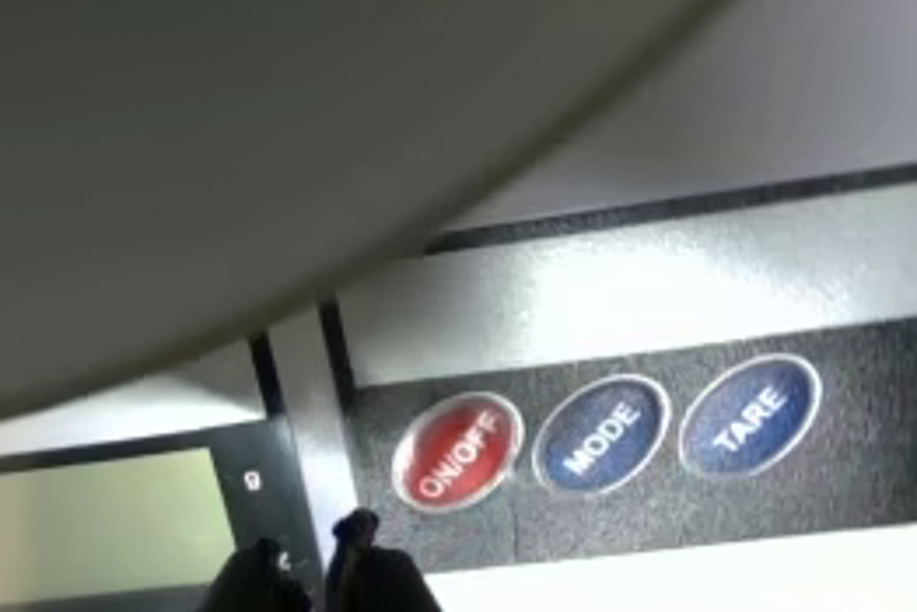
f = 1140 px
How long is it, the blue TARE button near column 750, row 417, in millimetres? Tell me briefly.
Around 15 mm, longest side.
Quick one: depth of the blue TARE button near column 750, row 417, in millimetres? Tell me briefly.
It's about 111 mm away.
